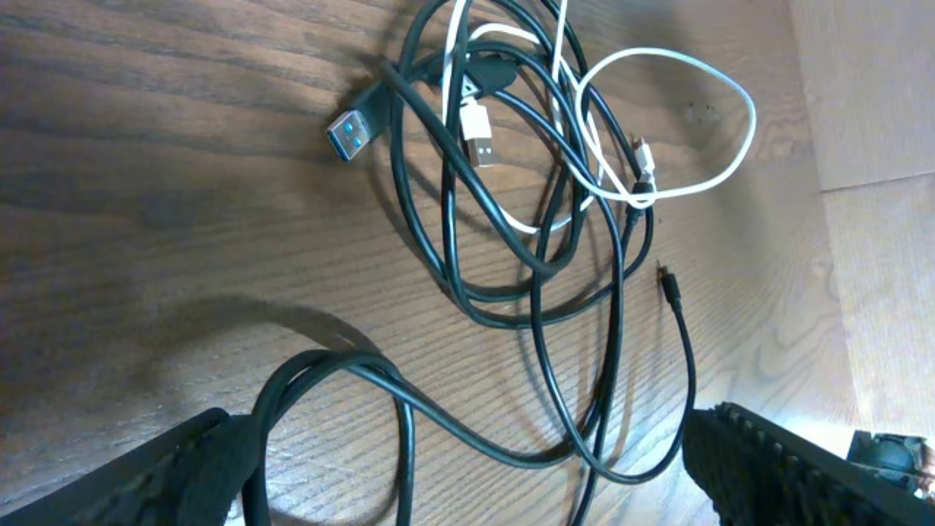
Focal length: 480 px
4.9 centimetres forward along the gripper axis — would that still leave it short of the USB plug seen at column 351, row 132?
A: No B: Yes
B
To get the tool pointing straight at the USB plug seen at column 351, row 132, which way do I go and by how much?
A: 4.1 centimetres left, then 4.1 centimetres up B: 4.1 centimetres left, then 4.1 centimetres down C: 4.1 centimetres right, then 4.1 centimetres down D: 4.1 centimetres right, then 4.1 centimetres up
A
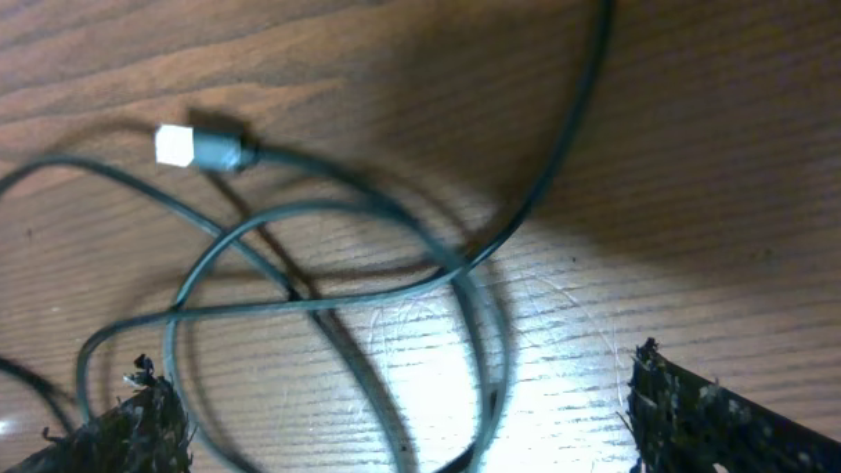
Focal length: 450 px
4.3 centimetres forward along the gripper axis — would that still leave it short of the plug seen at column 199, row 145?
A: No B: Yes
B
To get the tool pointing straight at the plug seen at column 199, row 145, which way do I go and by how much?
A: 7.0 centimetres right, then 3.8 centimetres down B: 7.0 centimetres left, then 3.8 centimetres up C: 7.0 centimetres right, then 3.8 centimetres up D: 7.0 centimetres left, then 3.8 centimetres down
B
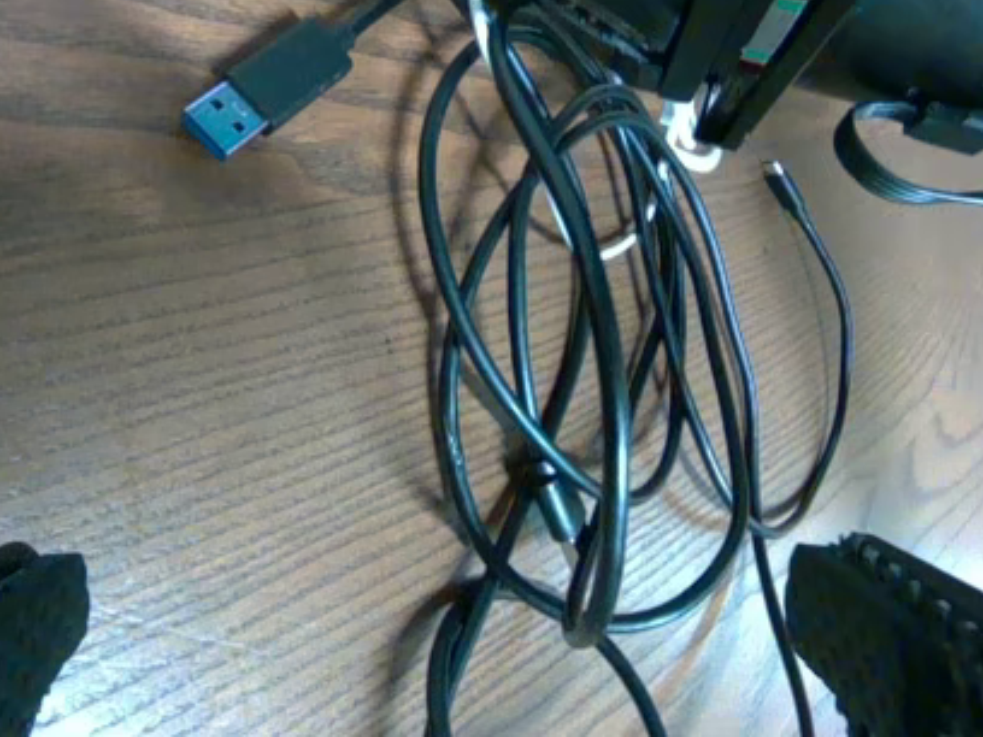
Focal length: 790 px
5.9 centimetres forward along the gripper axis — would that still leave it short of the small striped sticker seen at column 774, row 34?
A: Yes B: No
A
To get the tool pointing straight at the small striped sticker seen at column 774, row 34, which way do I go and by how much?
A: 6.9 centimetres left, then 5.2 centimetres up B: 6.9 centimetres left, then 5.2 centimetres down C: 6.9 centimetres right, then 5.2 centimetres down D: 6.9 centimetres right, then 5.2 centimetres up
D
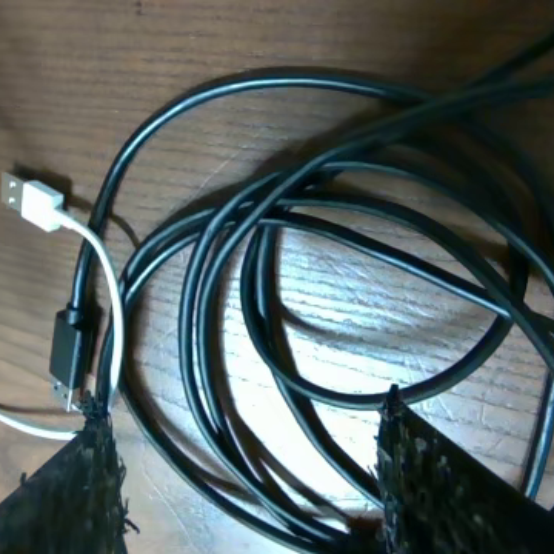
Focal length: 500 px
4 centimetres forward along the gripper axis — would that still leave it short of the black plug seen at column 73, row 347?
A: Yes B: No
A
